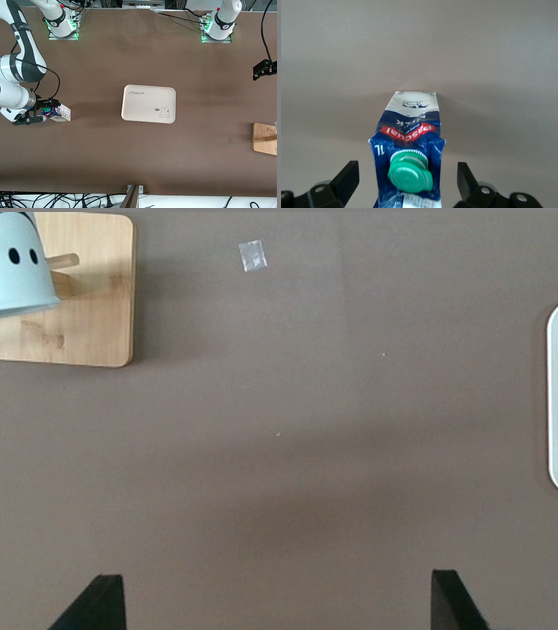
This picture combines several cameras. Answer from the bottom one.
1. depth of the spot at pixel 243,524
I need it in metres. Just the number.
0.594
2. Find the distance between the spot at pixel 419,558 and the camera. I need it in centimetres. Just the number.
58.8
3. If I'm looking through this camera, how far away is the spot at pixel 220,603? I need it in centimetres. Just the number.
61.2
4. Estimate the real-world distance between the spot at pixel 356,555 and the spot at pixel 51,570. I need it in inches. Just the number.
13.6
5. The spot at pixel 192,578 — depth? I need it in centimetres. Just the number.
60.9
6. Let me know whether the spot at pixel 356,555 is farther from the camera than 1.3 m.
No
